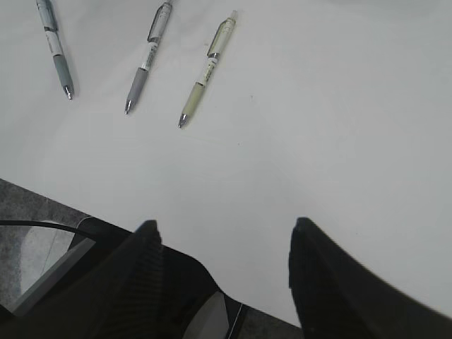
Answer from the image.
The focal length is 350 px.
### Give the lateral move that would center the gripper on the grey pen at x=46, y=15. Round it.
Roughly 21 cm left.

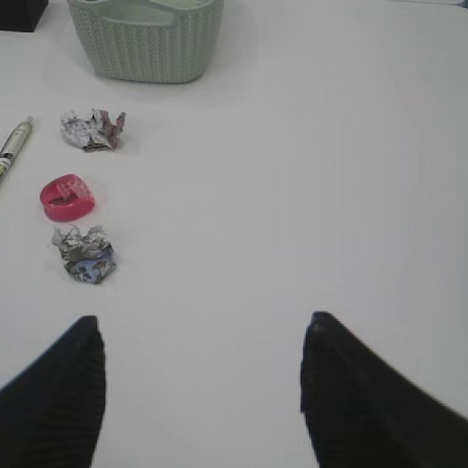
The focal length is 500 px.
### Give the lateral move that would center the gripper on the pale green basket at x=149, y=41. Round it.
Roughly 4 cm left.

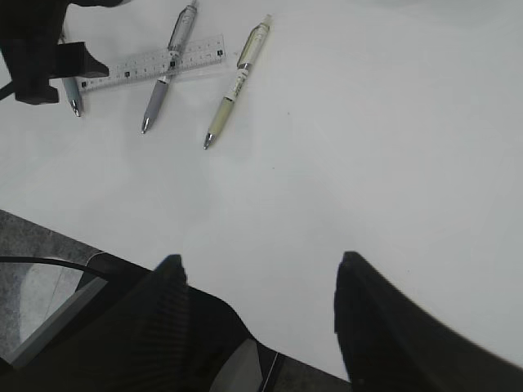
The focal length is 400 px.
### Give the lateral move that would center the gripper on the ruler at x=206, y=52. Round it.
Roughly 5 cm left.

